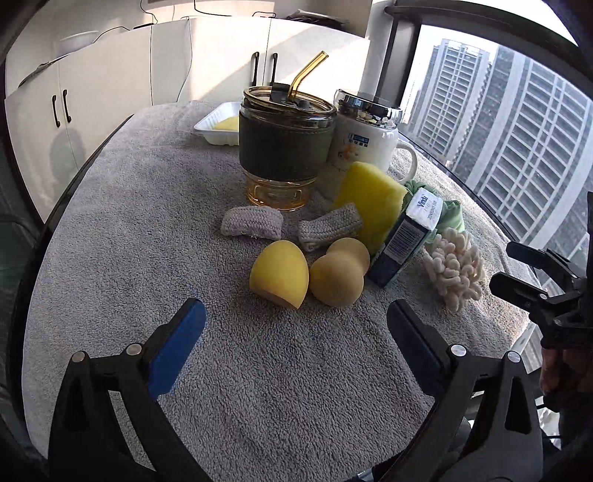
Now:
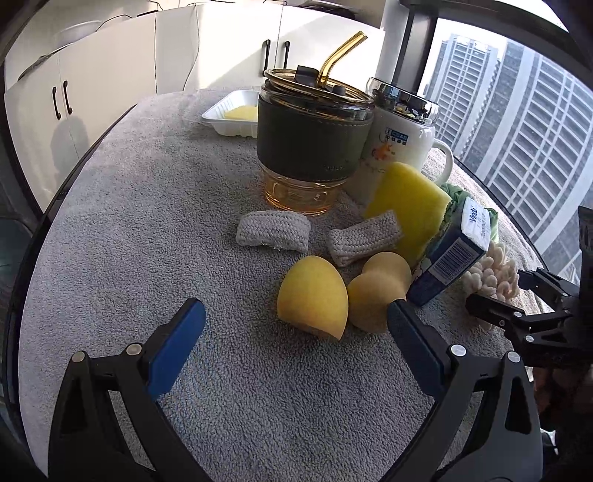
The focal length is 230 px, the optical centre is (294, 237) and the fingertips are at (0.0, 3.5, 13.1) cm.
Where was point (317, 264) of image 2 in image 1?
[283, 247]
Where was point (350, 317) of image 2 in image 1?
[313, 292]
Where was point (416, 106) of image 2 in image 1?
[378, 113]
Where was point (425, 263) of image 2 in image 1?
[382, 247]
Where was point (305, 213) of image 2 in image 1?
[283, 209]
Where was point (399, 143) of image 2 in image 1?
[361, 145]
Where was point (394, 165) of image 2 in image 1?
[353, 165]
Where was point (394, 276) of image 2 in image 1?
[353, 258]
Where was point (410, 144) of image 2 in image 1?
[372, 145]
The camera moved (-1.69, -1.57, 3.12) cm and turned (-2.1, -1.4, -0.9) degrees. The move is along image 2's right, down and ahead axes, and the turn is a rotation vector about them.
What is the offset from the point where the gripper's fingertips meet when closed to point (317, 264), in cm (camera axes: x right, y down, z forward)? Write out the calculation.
Match in image 1: (283, 247)
Lens distortion: small
Corrected for the turn = (283, 247) rotated by (2.1, 1.4, 0.9) degrees = (289, 238)
Parallax in x = 289 − 317 = -28 px
Pixels from centre = 289 − 294 = -5 px
Depth = (focal length × move right − pixels from centre × move ahead) / parallax = (230 × (-1.69) − (-5) × 3.12) / (-28) = (-388.7 − (-15.6)) / (-28) = -373.1 / (-28) = 13.3 cm
Right of the camera = (x − centre x) × depth / focal length = (317 − 294) × 13.3 / 230 = 1.3 cm
Down from the camera = (y − centre y) × depth / focal length = (264 − 237) × 13.3 / 230 = 1.6 cm
Offset = (right, down, depth) − fingertips = (1.3, 1.6, 13.3) − (0.0, 3.5, 13.1) = (1.3, -1.9, 0.2) cm
Between the fingers? maybe
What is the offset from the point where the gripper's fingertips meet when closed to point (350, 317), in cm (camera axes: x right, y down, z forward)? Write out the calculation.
Match in image 1: (313, 292)
Lens distortion: too large to triangulate
Depth by eye ≈ 13.0 cm
Right of the camera ≈ 3.4 cm
Down from the camera ≈ 4.9 cm
Offset = (right, down, depth) − fingertips = (3.4, 4.9, 13.0) − (0.0, 3.5, 13.1) = (3.4, 1.4, -0.1) cm
Between the fingers? maybe
